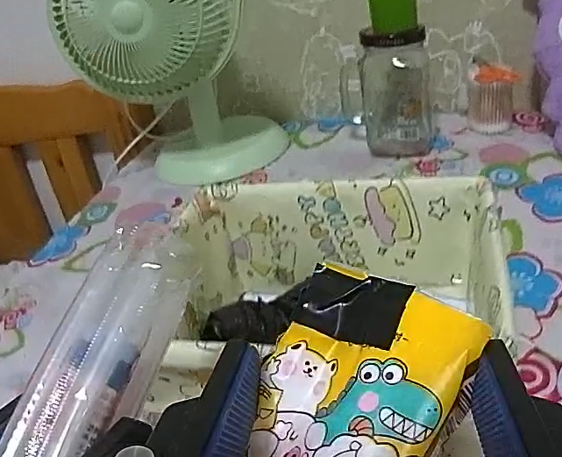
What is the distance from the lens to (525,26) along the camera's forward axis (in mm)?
598

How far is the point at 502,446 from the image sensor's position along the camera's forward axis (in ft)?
0.279

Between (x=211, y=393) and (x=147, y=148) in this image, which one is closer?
(x=211, y=393)

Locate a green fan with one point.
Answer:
[145,39]

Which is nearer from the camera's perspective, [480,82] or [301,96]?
[480,82]

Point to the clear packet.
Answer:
[97,363]

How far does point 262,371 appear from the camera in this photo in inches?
5.04

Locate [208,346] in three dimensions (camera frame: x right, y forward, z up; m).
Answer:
(-0.033, 0.234, -0.052)

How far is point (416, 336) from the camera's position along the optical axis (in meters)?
0.112

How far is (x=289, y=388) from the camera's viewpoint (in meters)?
0.121

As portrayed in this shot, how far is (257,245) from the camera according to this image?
377 millimetres

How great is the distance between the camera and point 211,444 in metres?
0.086

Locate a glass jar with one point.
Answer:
[395, 91]

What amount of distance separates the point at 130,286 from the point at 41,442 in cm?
4.8

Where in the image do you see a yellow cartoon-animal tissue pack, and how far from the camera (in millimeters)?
[352, 416], 108 millimeters

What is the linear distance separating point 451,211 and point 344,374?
23.8cm

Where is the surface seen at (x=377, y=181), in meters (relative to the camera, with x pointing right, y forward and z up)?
(0.061, 0.338, 0.030)

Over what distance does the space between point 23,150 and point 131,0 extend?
0.534 m

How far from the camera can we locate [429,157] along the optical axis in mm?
575

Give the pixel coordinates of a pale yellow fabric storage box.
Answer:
(483, 249)

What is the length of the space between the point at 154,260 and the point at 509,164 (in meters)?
0.476

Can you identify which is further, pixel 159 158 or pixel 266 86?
pixel 266 86
